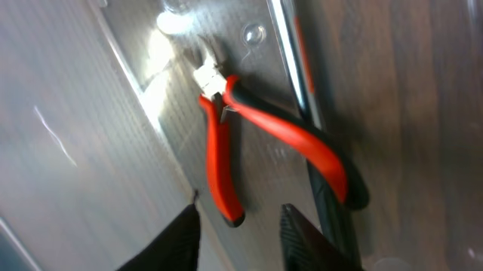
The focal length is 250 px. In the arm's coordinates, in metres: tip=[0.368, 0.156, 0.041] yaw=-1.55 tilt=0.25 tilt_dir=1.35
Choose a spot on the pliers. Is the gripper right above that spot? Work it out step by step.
Pliers: pixel (225, 93)
Spot straight below the gripper: (262, 161)
Error right in the picture ≈ -0.016 m
Error up in the picture ≈ 0.042 m
Picture right, in the arm's axes = (cos(yaw), sin(yaw)) = (cos(-1.55), sin(-1.55)) = (0.021, -1.000)
Picture up, in the arm's axes = (-sin(yaw), cos(yaw)) = (1.000, 0.021)
Move = error right × picture right + error up × picture up = -0.016 × (0.021, -1.000) + 0.042 × (1.000, 0.021) = (0.042, 0.017) m
Goal = tip + move = (0.368, 0.156) + (0.042, 0.017) = (0.410, 0.173) m
Distance to move = √(0.042² + 0.017²) = 0.045 m
Lined up (within 0.02 m)? 0.045 ≥ 0.02, so no
